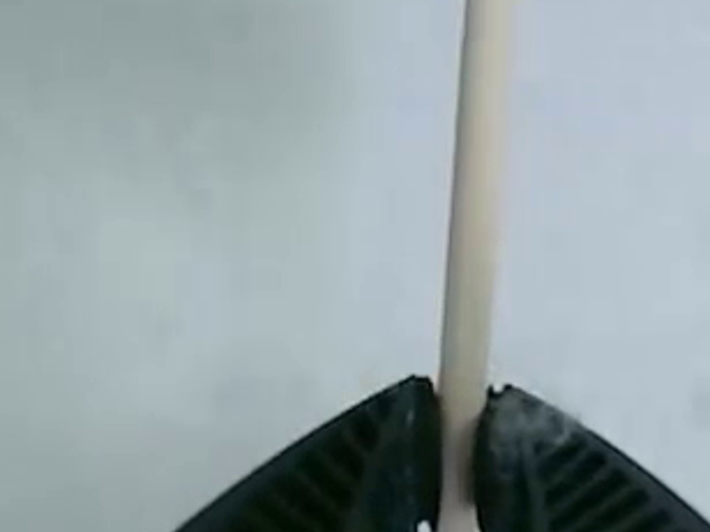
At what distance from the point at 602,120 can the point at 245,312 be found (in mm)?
83

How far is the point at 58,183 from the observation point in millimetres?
208

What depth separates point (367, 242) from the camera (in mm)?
213

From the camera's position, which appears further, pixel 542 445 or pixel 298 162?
pixel 298 162

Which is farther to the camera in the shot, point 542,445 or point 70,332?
point 70,332

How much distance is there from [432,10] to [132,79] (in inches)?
2.27

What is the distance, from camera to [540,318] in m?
0.201

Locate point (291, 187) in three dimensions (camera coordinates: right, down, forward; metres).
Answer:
(-0.012, -0.016, 0.210)

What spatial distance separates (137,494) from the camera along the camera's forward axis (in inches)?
9.13

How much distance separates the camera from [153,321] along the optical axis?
220mm

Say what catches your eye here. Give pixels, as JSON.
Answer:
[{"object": "chopstick", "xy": [487, 56]}]

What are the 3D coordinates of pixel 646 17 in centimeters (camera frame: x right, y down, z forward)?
(5.3, -4.6, 18.5)

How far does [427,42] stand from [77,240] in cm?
7.9

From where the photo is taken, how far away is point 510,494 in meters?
0.117

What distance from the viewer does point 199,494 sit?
0.758 feet

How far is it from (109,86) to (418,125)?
5.8 cm

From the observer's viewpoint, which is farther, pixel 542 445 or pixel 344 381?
pixel 344 381

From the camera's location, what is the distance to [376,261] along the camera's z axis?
0.705 feet
